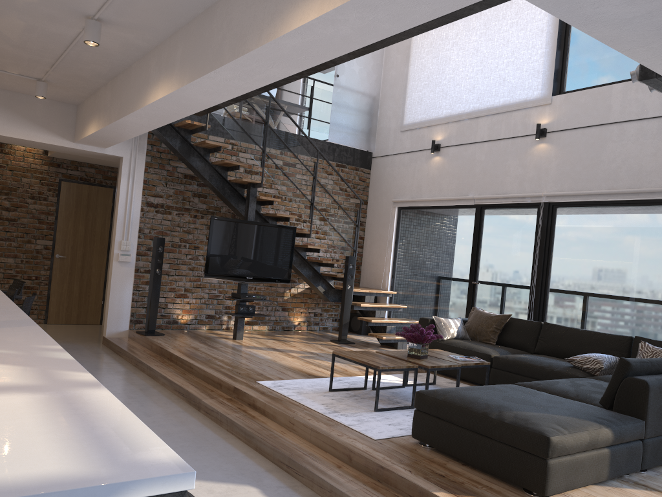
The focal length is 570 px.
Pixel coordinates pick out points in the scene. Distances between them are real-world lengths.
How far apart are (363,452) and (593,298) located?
3.92m

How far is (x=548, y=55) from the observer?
22.4ft

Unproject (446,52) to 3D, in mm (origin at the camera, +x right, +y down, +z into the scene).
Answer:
(1656, -2942, 8225)

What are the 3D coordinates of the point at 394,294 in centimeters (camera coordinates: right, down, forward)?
(97, 57, 883)

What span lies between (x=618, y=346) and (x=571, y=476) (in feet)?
9.06

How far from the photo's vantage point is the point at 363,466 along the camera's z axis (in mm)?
3388

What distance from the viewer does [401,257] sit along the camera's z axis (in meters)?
8.76

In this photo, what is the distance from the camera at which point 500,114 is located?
7361 millimetres

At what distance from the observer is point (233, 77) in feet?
11.9

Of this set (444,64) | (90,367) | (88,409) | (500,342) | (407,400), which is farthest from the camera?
(444,64)

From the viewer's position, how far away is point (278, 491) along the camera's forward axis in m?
3.26

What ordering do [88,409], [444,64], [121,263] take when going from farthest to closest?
[444,64], [121,263], [88,409]

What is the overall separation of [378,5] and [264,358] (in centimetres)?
448

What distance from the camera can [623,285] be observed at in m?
5.99

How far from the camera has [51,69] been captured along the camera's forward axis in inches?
210

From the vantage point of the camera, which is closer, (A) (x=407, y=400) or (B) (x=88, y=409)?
(B) (x=88, y=409)

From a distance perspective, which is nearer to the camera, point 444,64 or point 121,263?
point 121,263

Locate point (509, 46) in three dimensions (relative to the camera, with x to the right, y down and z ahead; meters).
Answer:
(2.28, -2.68, 7.31)

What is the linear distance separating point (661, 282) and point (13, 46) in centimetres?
634

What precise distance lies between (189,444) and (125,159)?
14.5 ft

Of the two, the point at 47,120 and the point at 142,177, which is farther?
the point at 142,177

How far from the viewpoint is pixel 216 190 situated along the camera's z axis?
735 centimetres

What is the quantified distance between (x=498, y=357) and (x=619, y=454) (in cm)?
230
